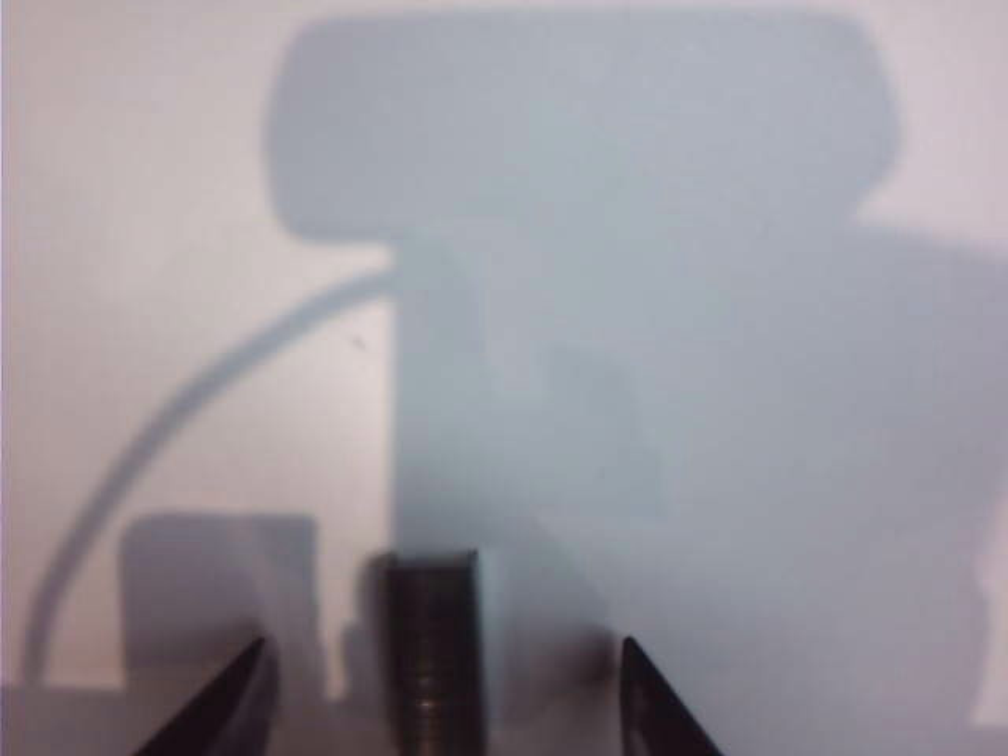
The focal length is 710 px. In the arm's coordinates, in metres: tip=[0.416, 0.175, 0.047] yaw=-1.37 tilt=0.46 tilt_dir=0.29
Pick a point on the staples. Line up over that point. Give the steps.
Staples: at (433, 652)
Where the gripper would land: (449, 642)
Error right in the picture ≈ -0.002 m
Error up in the picture ≈ -0.002 m
Picture right, in the arm's axes = (cos(yaw), sin(yaw)) = (cos(-1.37), sin(-1.37)) = (0.199, -0.980)
Picture up, in the arm's axes = (-sin(yaw), cos(yaw)) = (0.980, 0.199)
Move = error right × picture right + error up × picture up = -0.002 × (0.199, -0.980) + (-0.002) × (0.980, 0.199) = (-0.002, 0.002) m
Goal = tip + move = (0.416, 0.175) + (-0.002, 0.002) = (0.414, 0.177) m
Length of the move = √((-0.002)² + 0.002²) = 0.003 m
Already lined up (within 0.02 m)? 0.003 < 0.02, so yes
